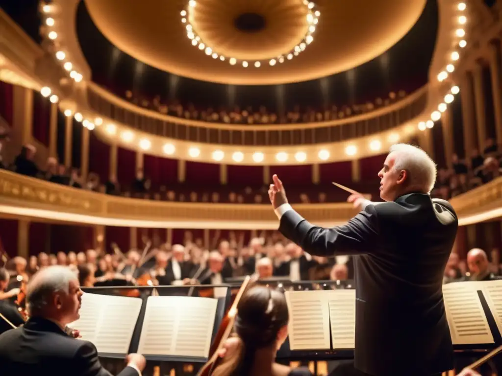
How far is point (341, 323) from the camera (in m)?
3.146
